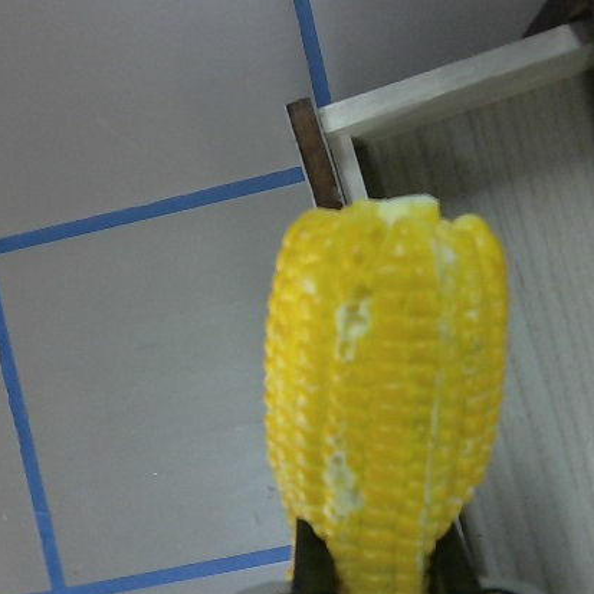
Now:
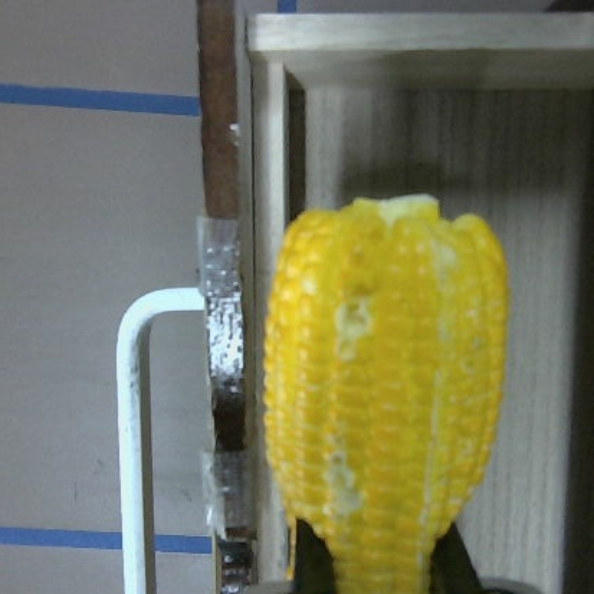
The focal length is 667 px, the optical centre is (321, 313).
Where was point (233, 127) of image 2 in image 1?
[335, 189]
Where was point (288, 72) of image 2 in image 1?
[353, 138]
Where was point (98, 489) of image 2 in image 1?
[274, 511]
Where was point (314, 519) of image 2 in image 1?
moved
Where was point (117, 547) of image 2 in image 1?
hidden
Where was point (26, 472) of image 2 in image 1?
[214, 511]
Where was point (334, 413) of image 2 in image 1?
moved
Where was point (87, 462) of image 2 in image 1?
[259, 490]
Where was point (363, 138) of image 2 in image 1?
[418, 166]
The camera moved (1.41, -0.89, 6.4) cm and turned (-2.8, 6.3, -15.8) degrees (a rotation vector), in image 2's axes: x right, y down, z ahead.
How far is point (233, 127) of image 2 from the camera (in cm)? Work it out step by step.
Same point in image 1: (335, 189)
Lens distortion: small
With the camera's turn undone = (335, 189) rotated by (2.8, -6.3, 15.8) degrees = (300, 154)
Disparity in x = 300 - 233 = 67 px
Pixels from centre = 300 - 321 = -21 px
Depth = (focal length * move right - pixels from centre * move ahead) / disparity = (667 * 1.41 - (-21) * 6.4) / 67 = (940.47 - (-134.4)) / 67 = 1074.87 / 67 = 16.0 cm
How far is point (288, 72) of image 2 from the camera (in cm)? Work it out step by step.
Same point in image 1: (353, 138)
Lens distortion: small
With the camera's turn undone = (353, 138) rotated by (2.8, -6.3, 15.8) degrees = (332, 109)
Disparity in x = 332 - 288 = 44 px
Pixels from centre = 332 - 321 = 11 px
Depth = (focal length * move right - pixels from centre * move ahead) / disparity = (667 * 1.41 - 11 * 6.4) / 44 = (940.47 - 70.4) / 44 = 870.07 / 44 = 19.8 cm
